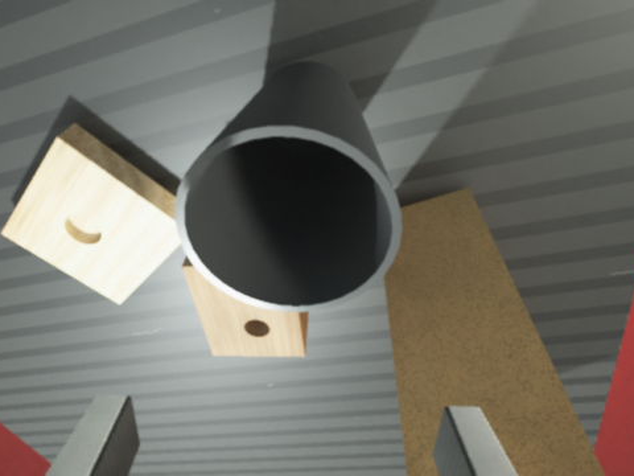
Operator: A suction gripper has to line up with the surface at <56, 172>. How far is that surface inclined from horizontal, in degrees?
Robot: 0
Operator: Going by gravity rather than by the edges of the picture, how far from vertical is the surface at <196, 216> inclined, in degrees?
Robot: 6
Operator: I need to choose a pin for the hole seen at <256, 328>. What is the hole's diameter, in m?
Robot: 0.015
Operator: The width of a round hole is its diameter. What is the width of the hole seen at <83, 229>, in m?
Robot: 0.024
